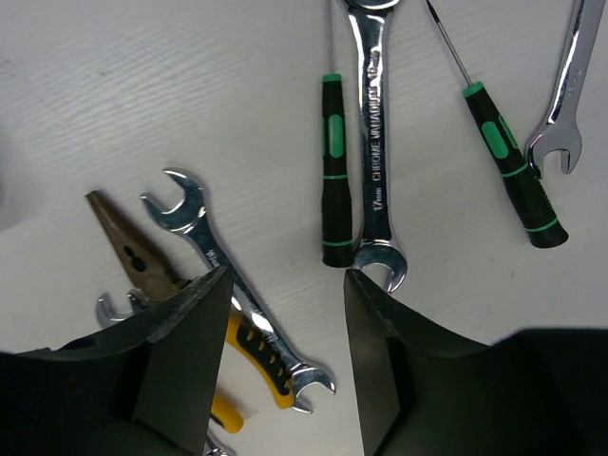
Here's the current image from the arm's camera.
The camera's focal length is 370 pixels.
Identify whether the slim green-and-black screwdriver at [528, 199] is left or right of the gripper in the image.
right
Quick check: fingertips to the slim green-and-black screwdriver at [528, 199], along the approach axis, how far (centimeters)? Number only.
5.6
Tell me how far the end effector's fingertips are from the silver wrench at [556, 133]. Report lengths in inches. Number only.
6.5
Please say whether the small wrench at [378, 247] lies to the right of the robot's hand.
yes
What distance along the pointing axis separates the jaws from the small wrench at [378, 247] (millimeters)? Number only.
45
